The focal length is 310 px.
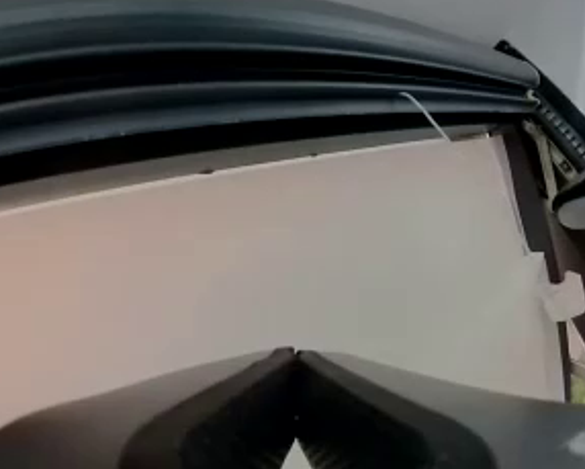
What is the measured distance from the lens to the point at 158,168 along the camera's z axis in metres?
0.203

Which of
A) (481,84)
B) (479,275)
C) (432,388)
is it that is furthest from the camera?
(479,275)

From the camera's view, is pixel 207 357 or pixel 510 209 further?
pixel 510 209

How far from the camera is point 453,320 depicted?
363 millimetres

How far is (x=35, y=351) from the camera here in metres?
0.171

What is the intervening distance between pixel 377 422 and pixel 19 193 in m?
0.222

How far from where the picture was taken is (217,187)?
25.1cm

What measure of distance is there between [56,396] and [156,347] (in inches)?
3.14

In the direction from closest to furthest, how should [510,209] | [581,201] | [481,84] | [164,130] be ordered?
[164,130] < [581,201] < [481,84] < [510,209]

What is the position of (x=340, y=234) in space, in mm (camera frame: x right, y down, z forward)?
(47, 0, 302)

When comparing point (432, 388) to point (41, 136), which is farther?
point (41, 136)

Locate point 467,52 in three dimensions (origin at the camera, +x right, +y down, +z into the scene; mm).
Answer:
(191, -194, 273)

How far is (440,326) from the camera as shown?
0.351m

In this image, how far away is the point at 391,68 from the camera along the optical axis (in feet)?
0.708

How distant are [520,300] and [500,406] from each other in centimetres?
52.6

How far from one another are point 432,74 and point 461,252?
0.247 meters

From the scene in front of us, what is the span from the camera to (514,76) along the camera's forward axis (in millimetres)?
349

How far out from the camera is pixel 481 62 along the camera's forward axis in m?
0.289

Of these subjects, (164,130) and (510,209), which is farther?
(510,209)

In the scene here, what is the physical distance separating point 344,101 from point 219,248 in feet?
0.482

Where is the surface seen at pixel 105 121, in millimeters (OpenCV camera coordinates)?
(-88, -51, 125)

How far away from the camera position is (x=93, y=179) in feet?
0.584

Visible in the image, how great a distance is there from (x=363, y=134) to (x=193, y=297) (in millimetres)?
204
